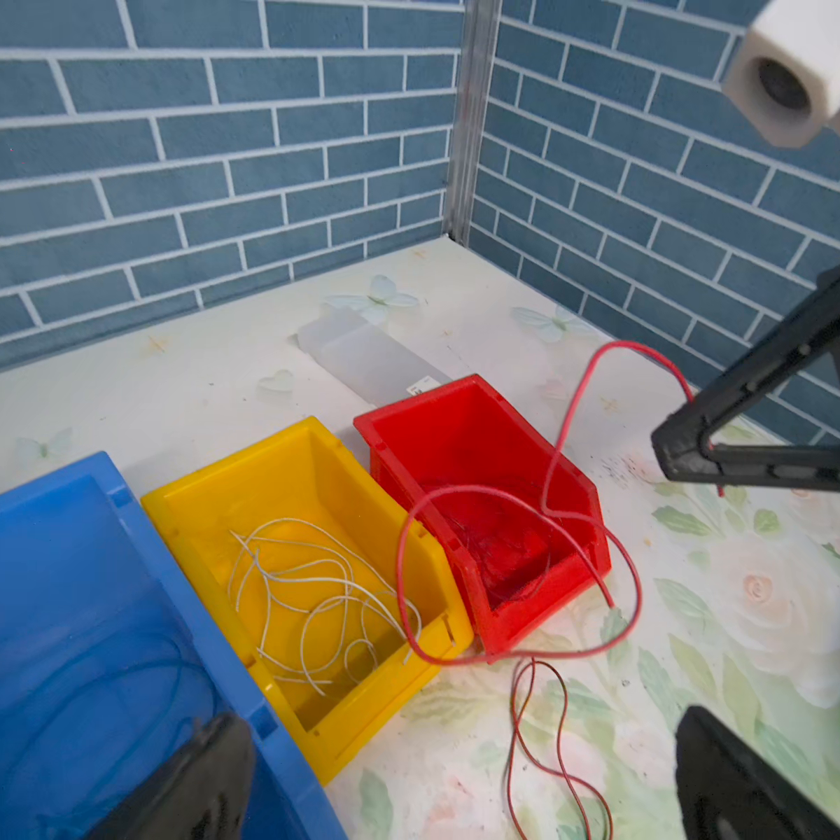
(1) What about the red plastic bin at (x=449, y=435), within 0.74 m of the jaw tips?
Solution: yep
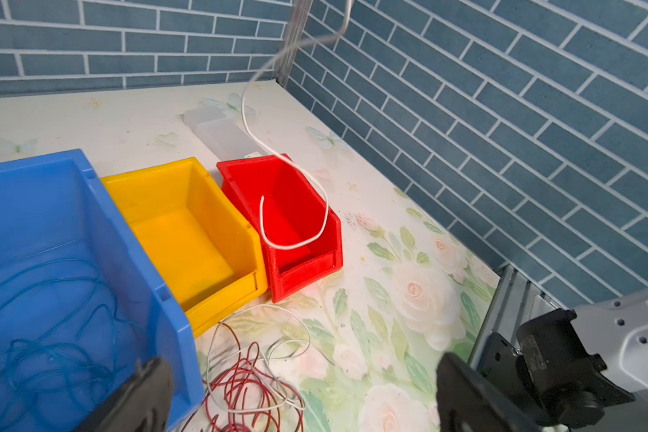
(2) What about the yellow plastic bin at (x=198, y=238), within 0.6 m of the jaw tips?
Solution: yep
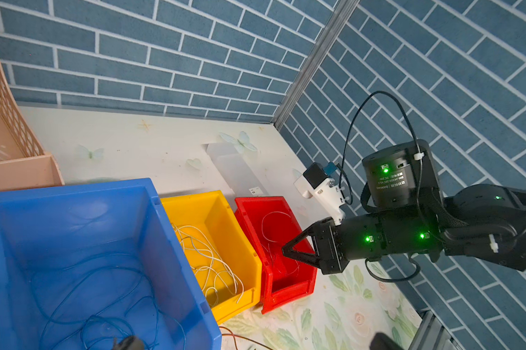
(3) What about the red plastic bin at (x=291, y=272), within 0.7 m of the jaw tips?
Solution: yep
